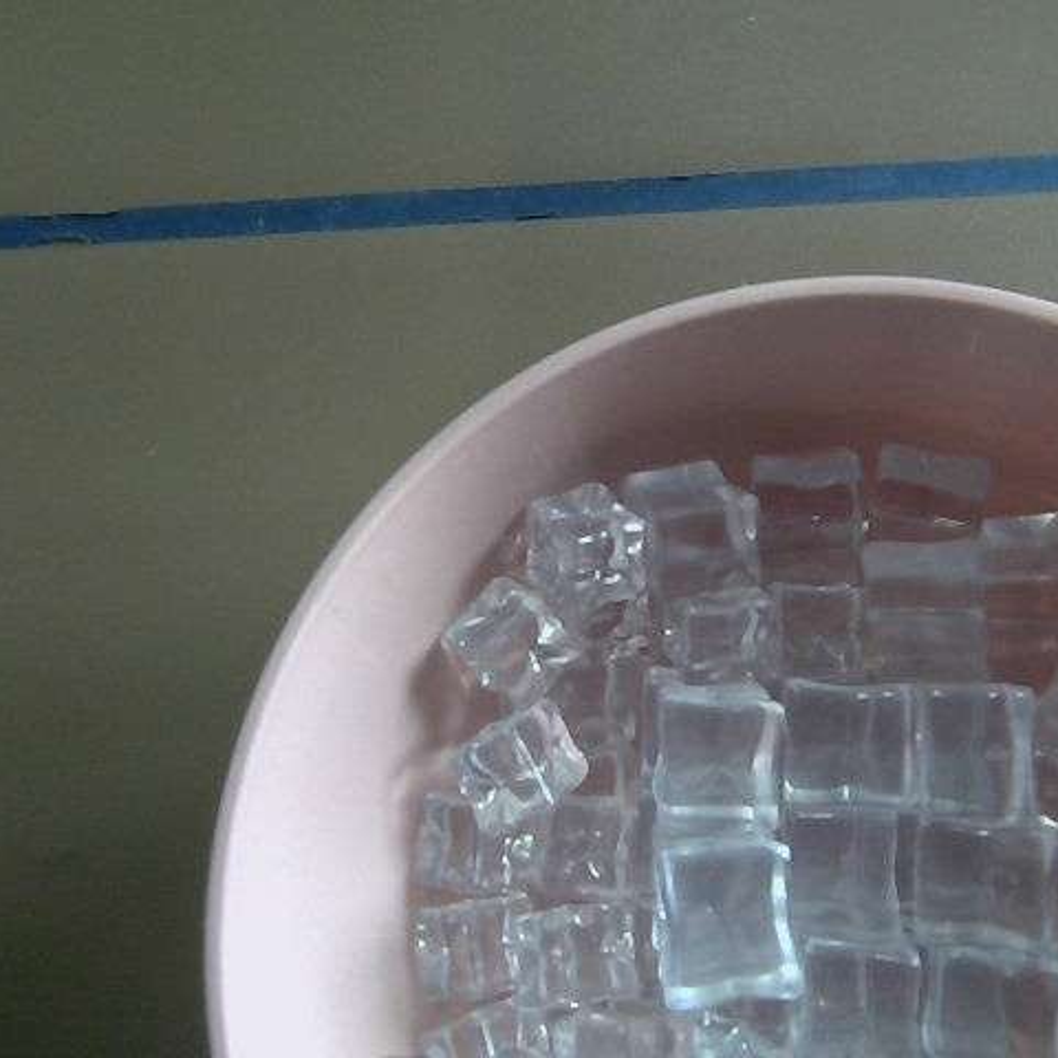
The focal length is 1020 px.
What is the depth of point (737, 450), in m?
0.215
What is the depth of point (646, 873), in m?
0.198
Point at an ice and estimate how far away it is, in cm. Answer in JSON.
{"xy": [459, 942], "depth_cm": 20.4}
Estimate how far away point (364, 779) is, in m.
0.197
